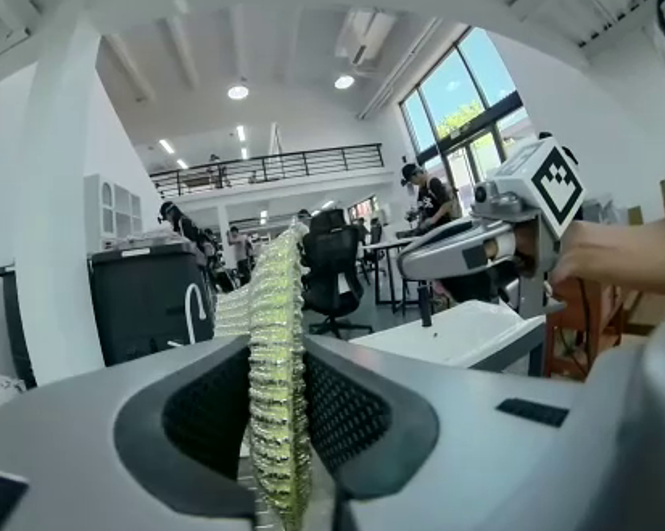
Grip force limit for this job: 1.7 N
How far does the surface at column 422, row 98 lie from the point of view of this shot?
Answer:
5.20 m
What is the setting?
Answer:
A bright indoor workshop or office
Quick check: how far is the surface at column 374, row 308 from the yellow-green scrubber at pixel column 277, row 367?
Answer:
2.86 m
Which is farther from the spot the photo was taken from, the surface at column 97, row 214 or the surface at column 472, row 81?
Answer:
The surface at column 472, row 81
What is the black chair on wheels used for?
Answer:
Sitting at a desk
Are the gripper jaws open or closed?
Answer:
Closed on an object
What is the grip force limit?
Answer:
The grip force limit is 1.7 N.
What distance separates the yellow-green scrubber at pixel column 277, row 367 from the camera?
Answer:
0.10 m
